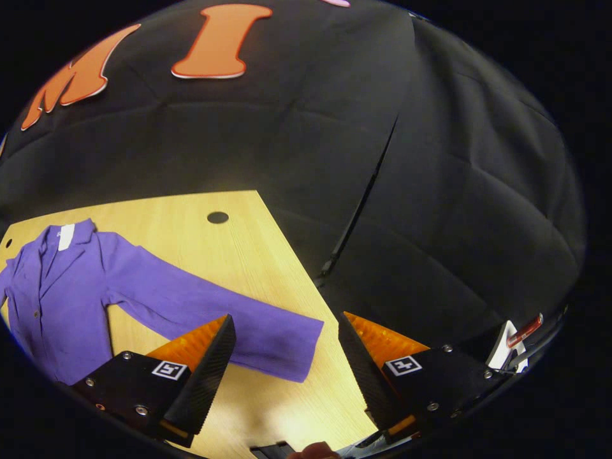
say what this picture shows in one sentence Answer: a wrist camera view of an open gripper over a wooden table with a purple jacket-like garment on it, in front of a black backdrop.
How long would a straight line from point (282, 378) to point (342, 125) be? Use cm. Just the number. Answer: 66.3
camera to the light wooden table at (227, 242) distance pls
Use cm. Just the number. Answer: 41.4
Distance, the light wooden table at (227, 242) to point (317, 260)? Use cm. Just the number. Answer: 58.7
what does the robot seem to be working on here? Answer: it looks like it's handling or folding a piece of clothing laid out on a table.
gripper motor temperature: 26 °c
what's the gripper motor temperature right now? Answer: 26 °c
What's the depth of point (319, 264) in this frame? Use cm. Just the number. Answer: 96.7
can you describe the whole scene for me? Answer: a purple collared garment is spread out on a light wooden table, with one sleeve stretched toward a gripper that has orange and black fingers. behind the table hangs dark, creased fabric with big orange letters near the top. the view is a wide fisheye shot with dark corners.
